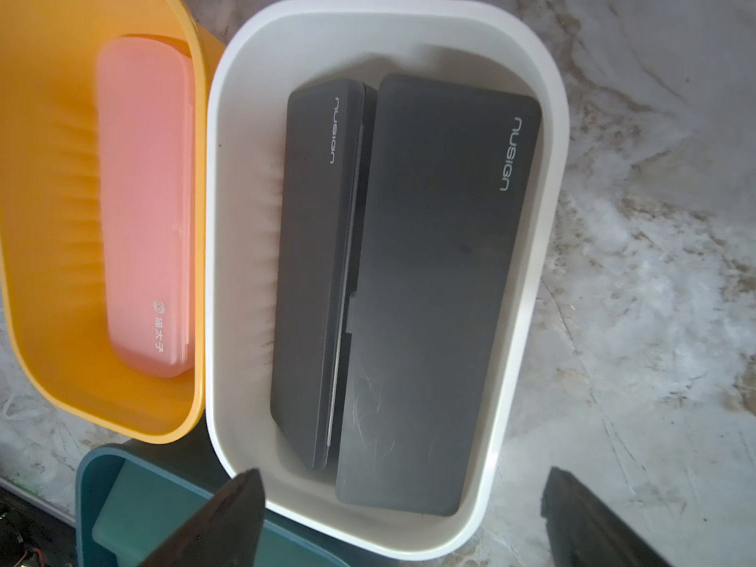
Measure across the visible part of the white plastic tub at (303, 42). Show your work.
True span: about 16.4 cm
Edges: (206, 276), (538, 281)
Span in the image = sqrt((538 - 206)^2 + (281 - 276)^2) = 332 px
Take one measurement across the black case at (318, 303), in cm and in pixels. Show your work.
True span: about 18.9 cm
Edges: (308, 467), (332, 81)
Span in the image = sqrt((332 - 308)^2 + (467 - 81)^2) = 387 px
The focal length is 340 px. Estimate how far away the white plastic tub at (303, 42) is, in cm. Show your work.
Depth = focal length * true span / span in the image = 340 * 16.4 / 332 = 16.8 cm
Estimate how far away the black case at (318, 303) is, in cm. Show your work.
Depth = focal length * true span / span in the image = 340 * 18.9 / 387 = 16.6 cm
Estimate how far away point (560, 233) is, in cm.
19.2
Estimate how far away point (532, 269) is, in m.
0.137
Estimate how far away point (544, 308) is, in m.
0.202
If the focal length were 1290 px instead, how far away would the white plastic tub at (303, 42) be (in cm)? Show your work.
Depth = focal length * true span / span in the image = 1290 * 16.4 / 332 = 63.7 cm
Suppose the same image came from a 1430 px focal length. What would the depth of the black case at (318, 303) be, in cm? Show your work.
Depth = focal length * true span / span in the image = 1430 * 18.9 / 387 = 69.8 cm
